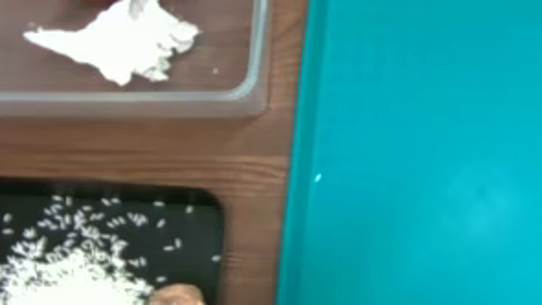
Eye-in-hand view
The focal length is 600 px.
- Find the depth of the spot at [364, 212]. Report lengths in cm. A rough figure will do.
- Roughly 47 cm from the viewpoint.
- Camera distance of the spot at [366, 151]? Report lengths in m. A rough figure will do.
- Looks like 0.48 m.
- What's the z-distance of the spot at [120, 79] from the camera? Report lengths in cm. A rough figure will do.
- It's roughly 51 cm from the lens.
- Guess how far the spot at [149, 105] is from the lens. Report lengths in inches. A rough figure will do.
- That's 17 in.
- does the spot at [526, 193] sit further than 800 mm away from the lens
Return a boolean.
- False
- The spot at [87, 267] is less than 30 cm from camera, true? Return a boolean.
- False
